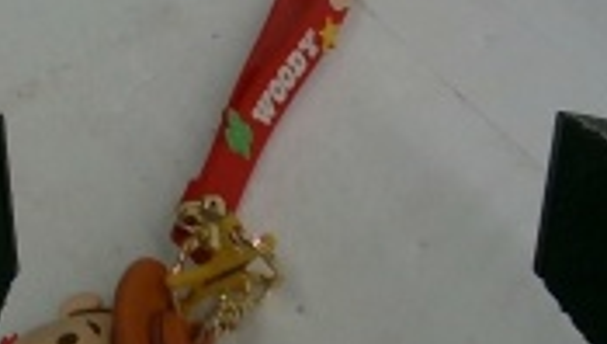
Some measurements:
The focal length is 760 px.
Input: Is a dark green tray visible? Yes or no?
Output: no
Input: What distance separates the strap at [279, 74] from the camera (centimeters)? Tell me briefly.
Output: 22 cm or so.
